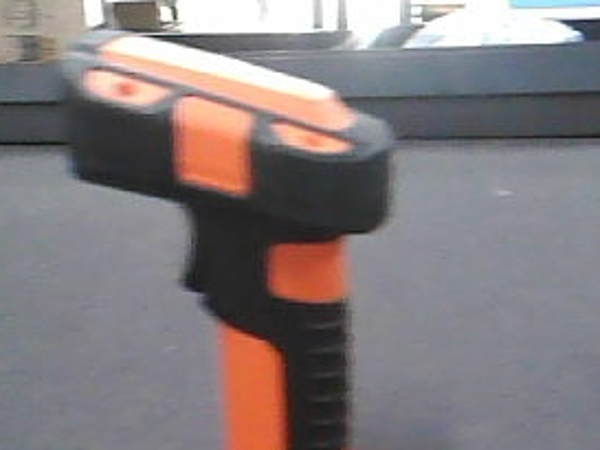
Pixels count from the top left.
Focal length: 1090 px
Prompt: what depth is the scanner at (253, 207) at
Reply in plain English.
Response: Roughly 0.300 meters.

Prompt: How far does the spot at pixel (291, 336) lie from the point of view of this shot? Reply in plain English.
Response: Around 0.323 meters.

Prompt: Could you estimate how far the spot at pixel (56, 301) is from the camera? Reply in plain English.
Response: 0.636 meters from the camera.

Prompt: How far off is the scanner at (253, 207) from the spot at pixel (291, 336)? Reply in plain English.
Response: Somewhere around 0.046 meters.

